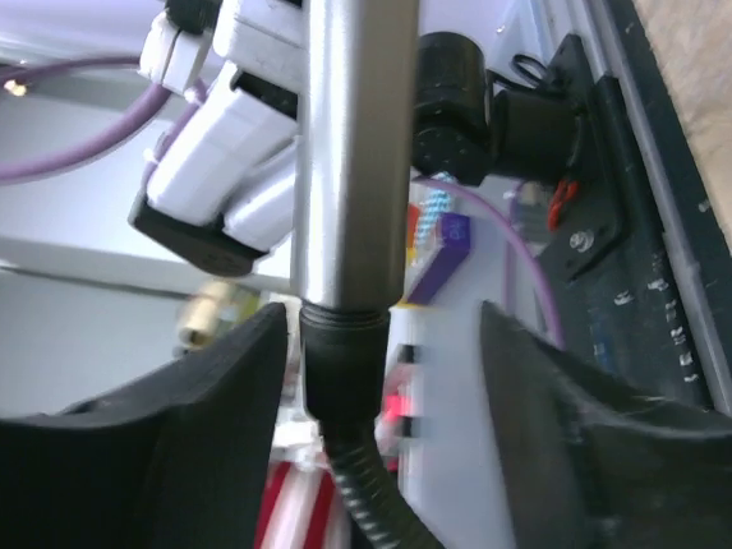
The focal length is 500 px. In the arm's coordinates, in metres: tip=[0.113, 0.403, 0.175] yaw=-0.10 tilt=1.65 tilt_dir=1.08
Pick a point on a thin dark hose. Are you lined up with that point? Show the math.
Thin dark hose: pixel (371, 512)
Spot straight below the gripper: right of the picture
Error right in the picture ~ -0.026 m
Error up in the picture ~ -0.047 m
Picture right, in the arm's axes = (cos(yaw), sin(yaw)) = (cos(-0.10), sin(-0.10)) = (0.995, -0.100)
Picture up, in the arm's axes = (-sin(yaw), cos(yaw)) = (0.100, 0.995)
Move = error right * picture right + error up * picture up = -0.026 * (0.995, -0.100) + (-0.047) * (0.100, 0.995) = (-0.031, -0.044) m
New position = tip + move = (0.113, 0.403) + (-0.031, -0.044) = (0.082, 0.359) m
Distance to move = sqrt((-0.031)**2 + (-0.044)**2) = 0.054 m
Lined up (within 0.02 m)? 0.054 >= 0.02, so no
